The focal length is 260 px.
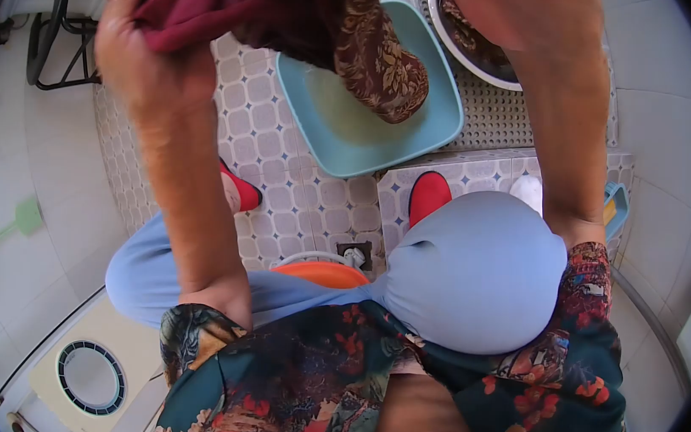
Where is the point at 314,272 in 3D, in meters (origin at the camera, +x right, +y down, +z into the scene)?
(-0.064, 0.119, 0.534)

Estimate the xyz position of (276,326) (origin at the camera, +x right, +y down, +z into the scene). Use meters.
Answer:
(-0.066, 0.107, 0.230)

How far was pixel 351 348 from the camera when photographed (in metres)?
0.235

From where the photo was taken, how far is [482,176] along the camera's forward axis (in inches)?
19.16

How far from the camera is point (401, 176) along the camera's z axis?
0.510 meters

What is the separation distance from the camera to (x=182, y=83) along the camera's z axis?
0.111 m

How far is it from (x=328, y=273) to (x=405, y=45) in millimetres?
523

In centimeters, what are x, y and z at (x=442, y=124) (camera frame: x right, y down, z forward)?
(19.8, -18.2, 47.7)

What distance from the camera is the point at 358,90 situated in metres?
0.218

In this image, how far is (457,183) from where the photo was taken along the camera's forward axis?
503mm

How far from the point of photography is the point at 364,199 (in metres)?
0.664

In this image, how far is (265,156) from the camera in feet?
2.141

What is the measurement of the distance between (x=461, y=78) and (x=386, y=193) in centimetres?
33.1

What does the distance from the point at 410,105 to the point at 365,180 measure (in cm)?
24.9

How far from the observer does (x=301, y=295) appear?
0.425 metres

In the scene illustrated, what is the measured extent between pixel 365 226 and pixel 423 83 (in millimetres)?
395
